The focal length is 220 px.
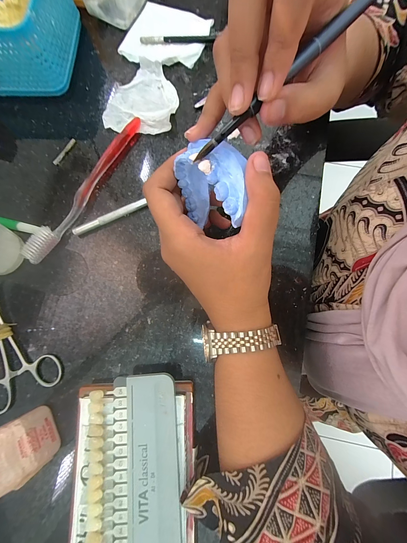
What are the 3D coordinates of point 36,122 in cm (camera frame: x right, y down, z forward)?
(-19.3, -17.3, 26.5)

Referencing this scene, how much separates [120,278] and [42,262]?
3.23 inches

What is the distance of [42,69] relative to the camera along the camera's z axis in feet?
0.799

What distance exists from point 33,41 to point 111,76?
0.076 metres

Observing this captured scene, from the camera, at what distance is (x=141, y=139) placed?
0.257 m

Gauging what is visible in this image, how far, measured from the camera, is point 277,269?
222mm

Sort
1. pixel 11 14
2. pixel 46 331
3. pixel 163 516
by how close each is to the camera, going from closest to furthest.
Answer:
pixel 163 516
pixel 46 331
pixel 11 14

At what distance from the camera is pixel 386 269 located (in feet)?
0.499

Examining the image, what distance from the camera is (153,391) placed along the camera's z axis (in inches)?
6.99

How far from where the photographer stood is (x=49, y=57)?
0.242 metres

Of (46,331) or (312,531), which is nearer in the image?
(312,531)

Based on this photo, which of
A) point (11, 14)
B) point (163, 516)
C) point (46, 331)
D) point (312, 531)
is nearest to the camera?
point (312, 531)

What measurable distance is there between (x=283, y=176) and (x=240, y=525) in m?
0.288

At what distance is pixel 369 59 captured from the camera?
0.195m

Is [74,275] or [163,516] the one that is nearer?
[163,516]

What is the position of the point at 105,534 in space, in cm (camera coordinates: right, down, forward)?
(-7.0, 18.9, 15.9)

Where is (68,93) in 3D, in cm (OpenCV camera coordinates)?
(-15.9, -21.0, 27.1)

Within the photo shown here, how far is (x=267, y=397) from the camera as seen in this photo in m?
0.142

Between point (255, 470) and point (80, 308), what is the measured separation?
0.640 ft

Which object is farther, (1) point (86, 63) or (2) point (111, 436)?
(1) point (86, 63)

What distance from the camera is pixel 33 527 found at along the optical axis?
0.184 metres

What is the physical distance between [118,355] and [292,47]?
0.243 m

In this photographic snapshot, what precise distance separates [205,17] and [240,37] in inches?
10.92
